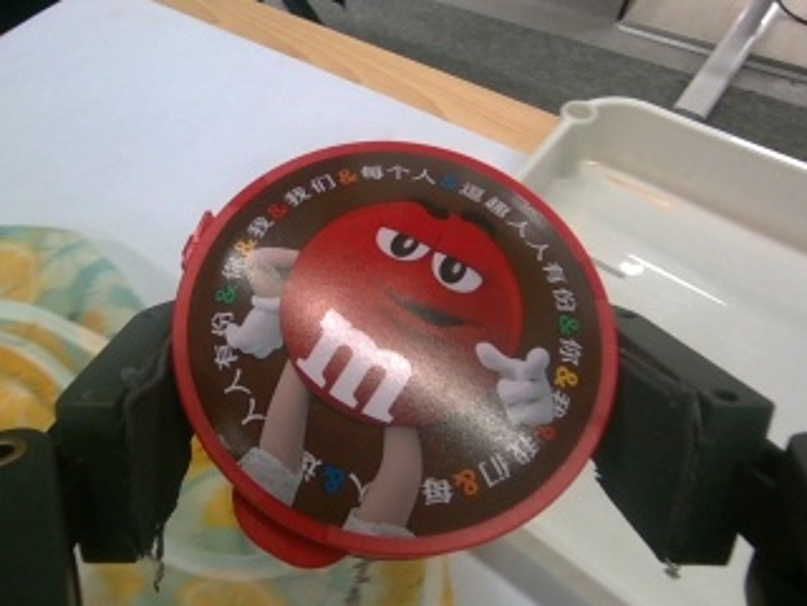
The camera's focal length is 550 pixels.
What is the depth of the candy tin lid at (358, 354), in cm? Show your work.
True size ≈ 6.4 cm
Endpoints: (180, 384), (608, 313)
Size in the image = sqrt((608 - 180)^2 + (384 - 313)^2) = 434 px
Distance = focal length * true size / size in the image = 550 * 6.4 / 434 = 8.1 cm
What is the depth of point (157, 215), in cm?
29.9
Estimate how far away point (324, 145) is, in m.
0.318
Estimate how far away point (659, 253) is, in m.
0.257
